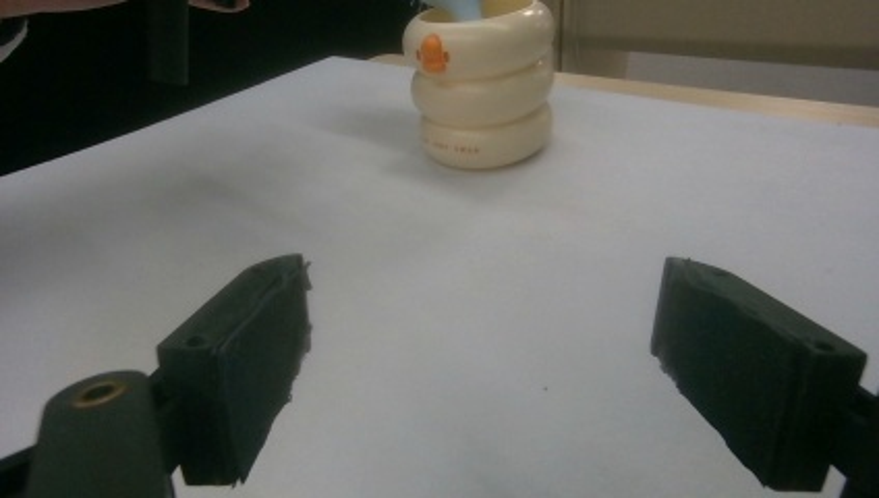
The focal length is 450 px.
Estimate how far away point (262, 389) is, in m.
0.07
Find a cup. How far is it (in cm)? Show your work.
Position in the image: (481, 92)
Edge pixels: (411, 85), (552, 85)
Span in the image = 552 - 411 = 141 px
True span ≈ 9.6 cm
Depth = focal length × true span / span in the image = 450 × 9.6 / 141 = 30.6 cm
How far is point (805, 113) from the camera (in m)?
0.38
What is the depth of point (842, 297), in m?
0.20
